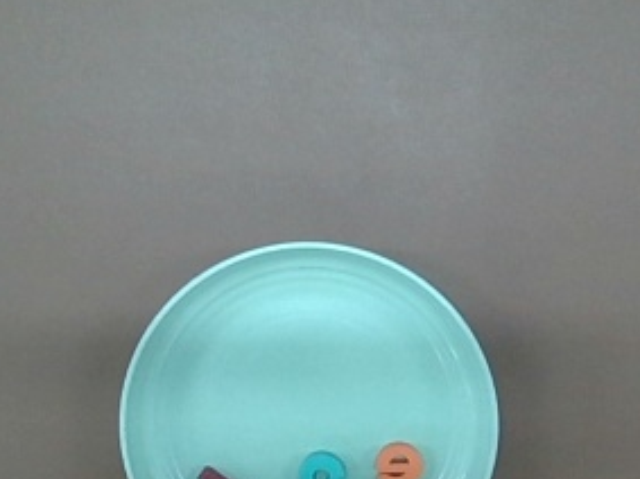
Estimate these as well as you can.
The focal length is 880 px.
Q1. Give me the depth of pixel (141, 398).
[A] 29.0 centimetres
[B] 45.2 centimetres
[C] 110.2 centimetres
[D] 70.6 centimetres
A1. B

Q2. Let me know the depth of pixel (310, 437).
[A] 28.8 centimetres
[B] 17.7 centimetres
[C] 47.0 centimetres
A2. C

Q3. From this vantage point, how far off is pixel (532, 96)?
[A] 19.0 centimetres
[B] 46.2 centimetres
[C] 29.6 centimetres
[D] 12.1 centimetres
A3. B

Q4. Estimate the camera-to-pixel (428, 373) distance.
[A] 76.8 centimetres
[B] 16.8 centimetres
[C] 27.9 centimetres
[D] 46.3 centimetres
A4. D

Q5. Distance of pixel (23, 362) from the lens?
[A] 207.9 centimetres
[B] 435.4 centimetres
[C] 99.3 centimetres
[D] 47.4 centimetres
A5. D

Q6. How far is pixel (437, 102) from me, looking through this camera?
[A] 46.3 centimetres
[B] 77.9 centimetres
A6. A

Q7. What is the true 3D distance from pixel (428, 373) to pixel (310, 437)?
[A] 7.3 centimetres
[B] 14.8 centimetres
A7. A

